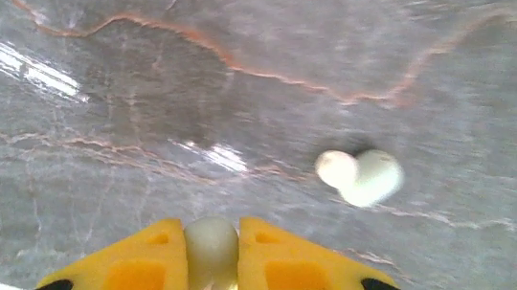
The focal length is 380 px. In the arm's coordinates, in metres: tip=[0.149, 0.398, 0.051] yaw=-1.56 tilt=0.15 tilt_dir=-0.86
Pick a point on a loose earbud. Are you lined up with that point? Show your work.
Loose earbud: at (363, 176)
Going straight down, the gripper lands at: (216, 238)
Offset right in the image ≈ 0.053 m
Offset up in the image ≈ -0.003 m
Image right, in the arm's axes = (cos(yaw), sin(yaw)) = (cos(-1.56), sin(-1.56)) = (0.011, -1.000)
Image up, in the arm's axes = (-sin(yaw), cos(yaw)) = (1.000, 0.011)
Move = offset right × image right + offset up × image up = 0.053 × (0.011, -1.000) + (-0.003) × (1.000, 0.011) = (-0.002, -0.053) m
Target = tip + move = (0.149, 0.398) + (-0.002, -0.053) = (0.147, 0.345) m
Distance to move = √((-0.002)² + (-0.053)²) = 0.053 m
Lined up (within 0.02 m)? 0.053 ≥ 0.02, so no
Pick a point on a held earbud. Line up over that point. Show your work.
Held earbud: at (211, 246)
Going straight down, the gripper lands at: (216, 238)
Offset right in the image ≈ -0.002 m
Offset up in the image ≈ 0.006 m (measured parallel to the ground, though from here the point appears below the landing spot)
Image right, in the arm's axes = (cos(yaw), sin(yaw)) = (cos(-1.56), sin(-1.56)) = (0.011, -1.000)
Image up, in the arm's axes = (-sin(yaw), cos(yaw)) = (1.000, 0.011)
Move = offset right × image right + offset up × image up = -0.002 × (0.011, -1.000) + 0.006 × (1.000, 0.011) = (0.006, 0.002) m
Target = tip + move = (0.149, 0.398) + (0.006, 0.002) = (0.155, 0.400) m
Distance to move = √(0.006² + 0.002²) = 0.006 m
Lined up already (within 0.02 m)? 0.006 < 0.02, so yes
